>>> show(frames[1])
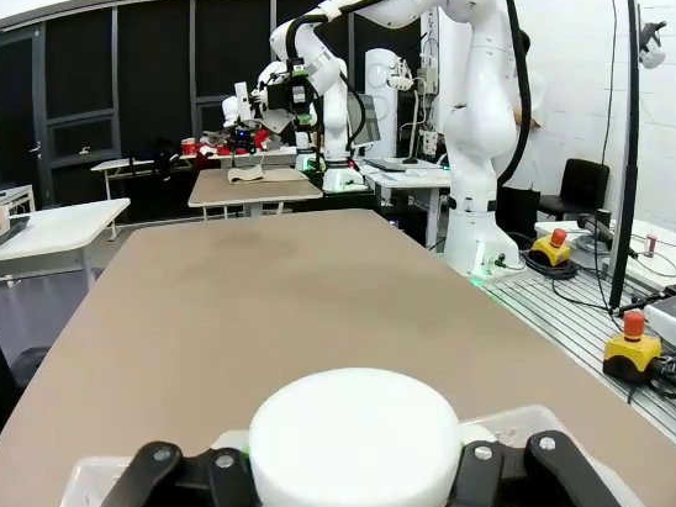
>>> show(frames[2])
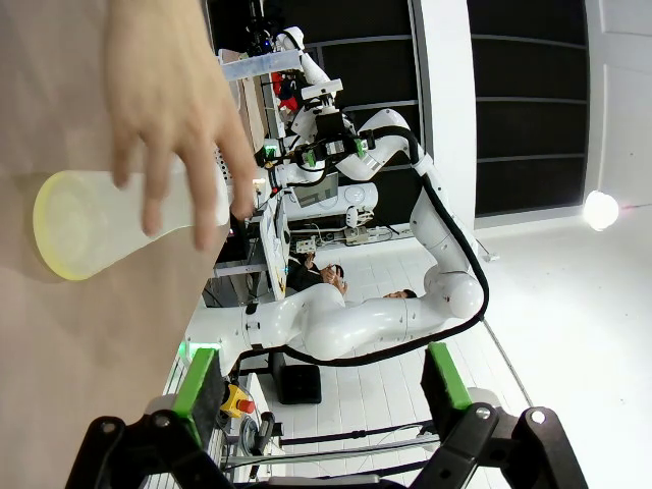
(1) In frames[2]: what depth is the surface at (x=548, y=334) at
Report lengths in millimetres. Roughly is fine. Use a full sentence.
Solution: The photo places the surface at (x=548, y=334) at a depth of 3206 mm.
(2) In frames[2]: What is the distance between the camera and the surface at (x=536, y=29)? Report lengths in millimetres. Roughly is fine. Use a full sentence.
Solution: The distance between the lens and the surface at (x=536, y=29) is 3803 mm.
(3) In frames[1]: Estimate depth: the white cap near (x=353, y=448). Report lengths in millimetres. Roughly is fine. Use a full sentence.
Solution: The camera sees the white cap near (x=353, y=448) at a depth of 92 mm.
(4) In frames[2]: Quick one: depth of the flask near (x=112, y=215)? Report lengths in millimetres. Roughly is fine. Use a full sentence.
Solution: The estimated depth of the flask near (x=112, y=215) from the camera is 375 mm.
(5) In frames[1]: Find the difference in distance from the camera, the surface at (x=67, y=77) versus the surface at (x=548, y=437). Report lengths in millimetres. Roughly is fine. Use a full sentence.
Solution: The offset in depth of the surface at (x=67, y=77) relative to the surface at (x=548, y=437) is 3760 mm.
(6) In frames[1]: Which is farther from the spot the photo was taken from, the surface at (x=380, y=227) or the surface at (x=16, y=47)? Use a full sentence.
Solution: Of the surface at (x=380, y=227) and the surface at (x=16, y=47), the more remote from the camera is the surface at (x=16, y=47).
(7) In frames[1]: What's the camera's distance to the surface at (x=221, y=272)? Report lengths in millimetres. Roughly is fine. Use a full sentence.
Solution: Relative to the camera, the surface at (x=221, y=272) sits at a depth of 715 mm.
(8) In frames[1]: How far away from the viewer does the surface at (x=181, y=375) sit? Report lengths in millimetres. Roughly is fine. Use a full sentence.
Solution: Looking through the camera, the surface at (x=181, y=375) is about 424 mm away.
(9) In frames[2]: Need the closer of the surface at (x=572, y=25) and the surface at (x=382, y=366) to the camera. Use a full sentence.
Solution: Comparing the surface at (x=572, y=25) with the surface at (x=382, y=366), the nearer to the camera is the surface at (x=382, y=366).
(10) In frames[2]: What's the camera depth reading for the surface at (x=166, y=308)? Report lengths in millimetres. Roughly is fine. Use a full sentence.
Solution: The z-distance from the camera to the surface at (x=166, y=308) is 504 mm.
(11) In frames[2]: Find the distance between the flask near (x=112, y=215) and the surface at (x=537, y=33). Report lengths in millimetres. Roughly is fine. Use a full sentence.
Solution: The real-world distance between the flask near (x=112, y=215) and the surface at (x=537, y=33) is approximately 5547 mm.
